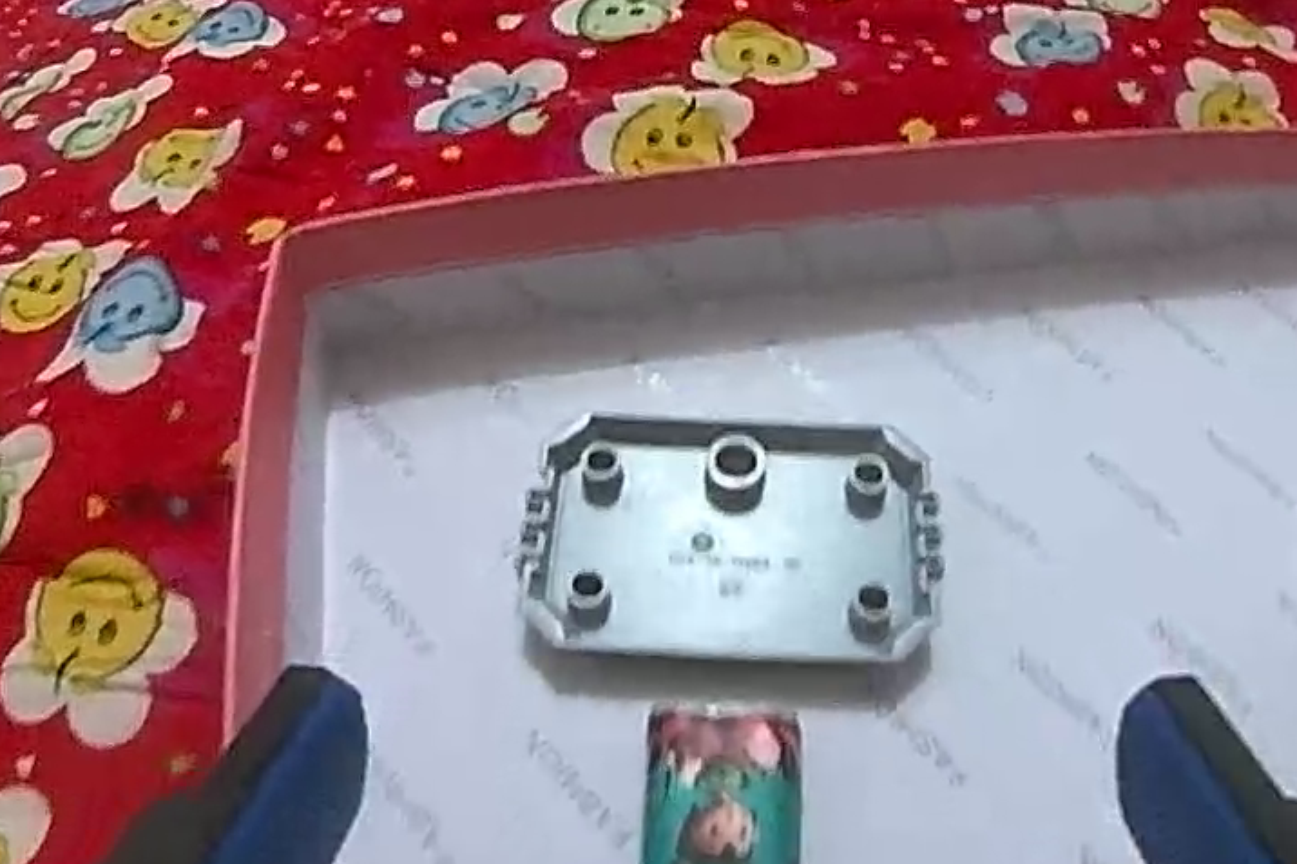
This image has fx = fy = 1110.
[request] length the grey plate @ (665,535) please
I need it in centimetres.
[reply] Roughly 6.9 centimetres
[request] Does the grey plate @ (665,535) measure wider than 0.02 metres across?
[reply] Yes
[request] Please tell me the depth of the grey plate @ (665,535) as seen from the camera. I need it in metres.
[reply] Roughly 0.187 metres
